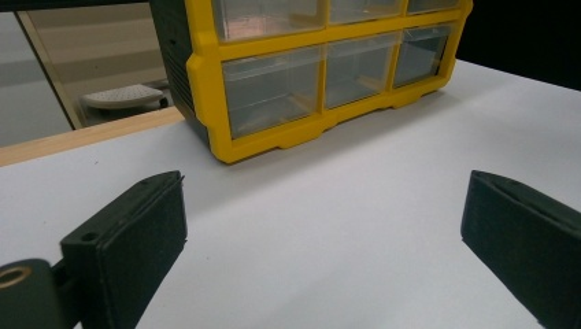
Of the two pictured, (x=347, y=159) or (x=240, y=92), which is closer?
(x=240, y=92)

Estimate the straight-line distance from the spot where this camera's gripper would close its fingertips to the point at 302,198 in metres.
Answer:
0.160

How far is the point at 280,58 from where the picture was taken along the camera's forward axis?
279mm

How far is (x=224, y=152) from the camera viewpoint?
29.0cm

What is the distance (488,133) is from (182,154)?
0.368 meters

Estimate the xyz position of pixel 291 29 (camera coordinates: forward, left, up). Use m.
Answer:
(0.277, 0.000, 0.126)

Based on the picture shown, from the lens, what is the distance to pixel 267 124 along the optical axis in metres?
0.323

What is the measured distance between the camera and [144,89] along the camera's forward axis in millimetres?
1260

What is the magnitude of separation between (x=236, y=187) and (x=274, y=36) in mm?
144

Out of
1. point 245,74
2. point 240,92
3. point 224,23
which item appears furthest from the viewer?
point 240,92

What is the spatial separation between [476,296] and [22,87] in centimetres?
140.8

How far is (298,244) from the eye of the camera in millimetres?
229

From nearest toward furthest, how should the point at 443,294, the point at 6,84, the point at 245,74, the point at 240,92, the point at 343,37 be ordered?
the point at 443,294 < the point at 245,74 < the point at 240,92 < the point at 343,37 < the point at 6,84

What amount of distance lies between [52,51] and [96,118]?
27.8 cm

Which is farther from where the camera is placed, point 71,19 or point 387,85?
point 71,19

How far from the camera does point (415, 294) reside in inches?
7.69

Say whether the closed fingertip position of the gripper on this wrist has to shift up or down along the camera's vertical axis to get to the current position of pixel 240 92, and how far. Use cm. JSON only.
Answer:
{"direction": "up", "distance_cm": 7.7}

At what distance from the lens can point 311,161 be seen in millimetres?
320

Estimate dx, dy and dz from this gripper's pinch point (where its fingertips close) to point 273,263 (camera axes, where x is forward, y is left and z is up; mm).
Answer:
(102, 22, -64)

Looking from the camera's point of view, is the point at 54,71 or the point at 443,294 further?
the point at 54,71

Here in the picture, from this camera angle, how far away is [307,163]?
1.035 feet

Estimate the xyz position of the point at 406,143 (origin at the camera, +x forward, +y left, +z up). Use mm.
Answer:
(349, -135, 25)

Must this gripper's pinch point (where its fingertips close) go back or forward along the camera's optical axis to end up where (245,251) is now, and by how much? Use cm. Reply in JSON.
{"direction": "forward", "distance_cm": 11.0}

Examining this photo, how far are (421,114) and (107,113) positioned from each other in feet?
4.139

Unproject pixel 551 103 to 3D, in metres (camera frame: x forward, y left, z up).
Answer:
(0.436, -0.385, 0.090)

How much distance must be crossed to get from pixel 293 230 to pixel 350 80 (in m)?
0.213

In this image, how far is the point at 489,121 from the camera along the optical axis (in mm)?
393
